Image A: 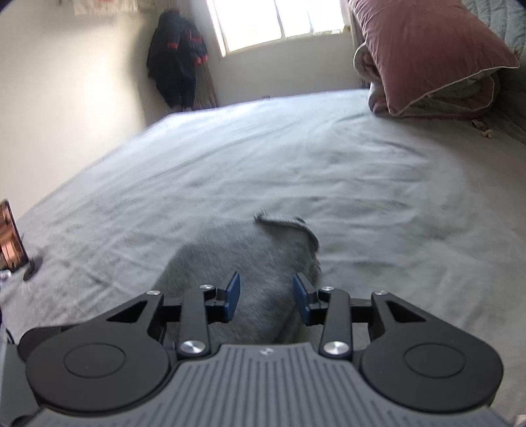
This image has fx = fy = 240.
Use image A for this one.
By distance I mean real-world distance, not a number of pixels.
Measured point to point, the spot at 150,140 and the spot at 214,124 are 42 cm apart.
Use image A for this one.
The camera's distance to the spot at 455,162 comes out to 33 cm.
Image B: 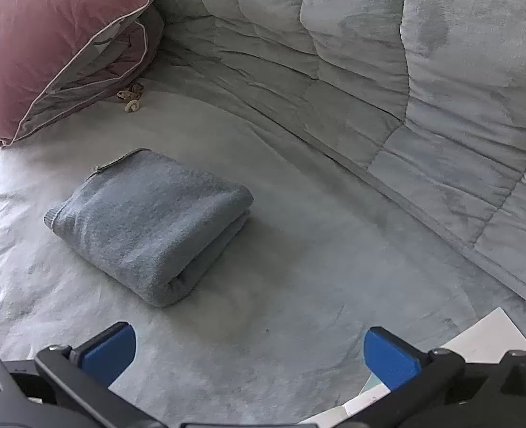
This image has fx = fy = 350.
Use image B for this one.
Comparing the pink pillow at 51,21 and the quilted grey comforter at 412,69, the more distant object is the pink pillow.
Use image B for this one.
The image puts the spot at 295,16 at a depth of 39 cm.
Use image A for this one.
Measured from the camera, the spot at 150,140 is 118 cm away.
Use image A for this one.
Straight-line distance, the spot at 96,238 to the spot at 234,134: 55 cm.
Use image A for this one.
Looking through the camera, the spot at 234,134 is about 79 cm away.
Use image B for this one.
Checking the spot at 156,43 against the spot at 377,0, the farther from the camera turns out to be the spot at 156,43.
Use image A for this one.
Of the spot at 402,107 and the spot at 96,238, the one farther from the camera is the spot at 402,107.
